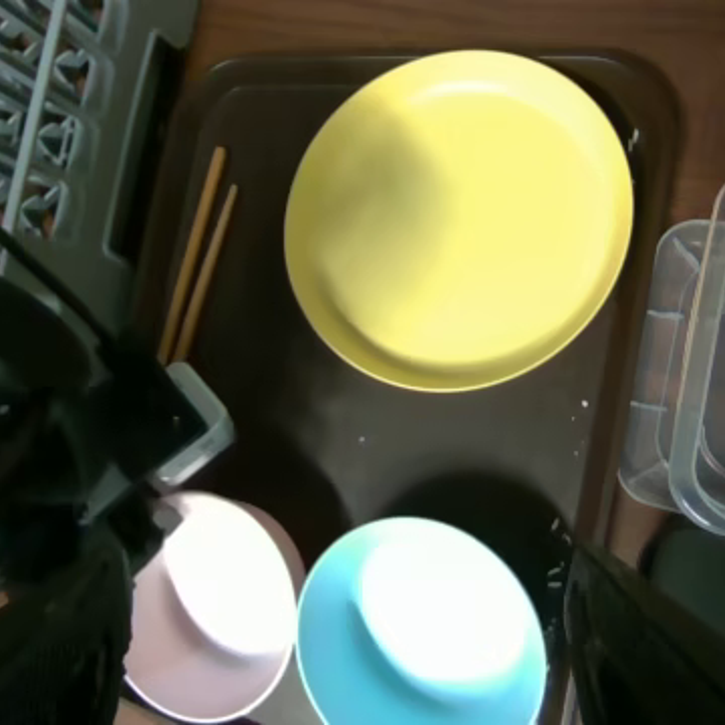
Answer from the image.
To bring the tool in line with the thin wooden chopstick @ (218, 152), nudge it left.
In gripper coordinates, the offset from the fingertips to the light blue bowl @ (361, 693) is 1.0 centimetres to the right, 22.3 centimetres down and 16.1 centimetres forward.
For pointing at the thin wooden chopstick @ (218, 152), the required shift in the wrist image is up.
